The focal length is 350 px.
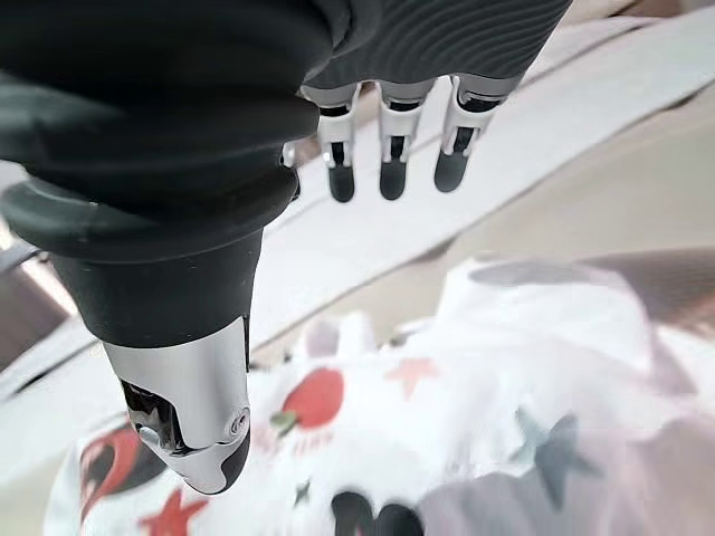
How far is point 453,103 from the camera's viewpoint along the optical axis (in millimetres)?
140

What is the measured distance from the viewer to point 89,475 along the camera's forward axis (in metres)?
0.26

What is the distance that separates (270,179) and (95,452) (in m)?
0.31

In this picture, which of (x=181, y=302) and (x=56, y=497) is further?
(x=56, y=497)

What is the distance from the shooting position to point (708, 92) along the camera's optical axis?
29.5cm

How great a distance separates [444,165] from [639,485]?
139mm

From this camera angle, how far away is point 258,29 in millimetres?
46

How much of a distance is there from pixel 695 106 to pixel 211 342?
41.7 centimetres

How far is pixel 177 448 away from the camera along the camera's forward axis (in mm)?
82

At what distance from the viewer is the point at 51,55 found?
0.04 metres

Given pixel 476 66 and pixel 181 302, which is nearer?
pixel 181 302

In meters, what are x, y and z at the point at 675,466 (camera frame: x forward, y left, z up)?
(0.107, -0.102, -0.056)

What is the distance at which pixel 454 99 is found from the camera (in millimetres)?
138

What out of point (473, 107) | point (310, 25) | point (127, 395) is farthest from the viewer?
point (473, 107)

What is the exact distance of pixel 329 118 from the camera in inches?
5.45

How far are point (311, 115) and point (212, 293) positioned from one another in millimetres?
37

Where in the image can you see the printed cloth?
[469,447]

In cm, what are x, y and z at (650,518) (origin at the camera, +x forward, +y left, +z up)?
(10.0, -8.9, -6.7)
